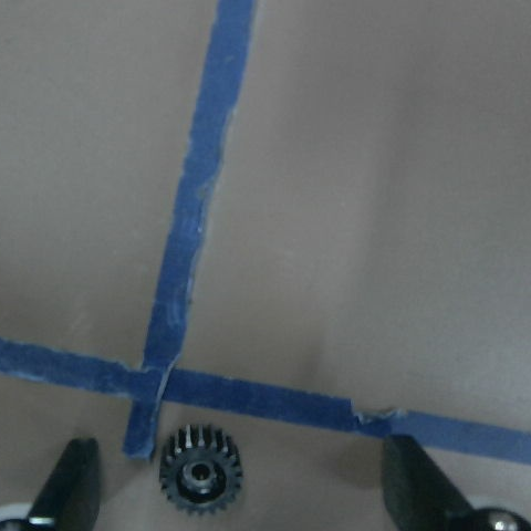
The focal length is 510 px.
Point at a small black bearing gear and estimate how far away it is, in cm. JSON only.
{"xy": [199, 470], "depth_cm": 13.8}
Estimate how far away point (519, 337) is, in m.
0.141
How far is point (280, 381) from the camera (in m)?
0.140
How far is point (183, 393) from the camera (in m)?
0.140
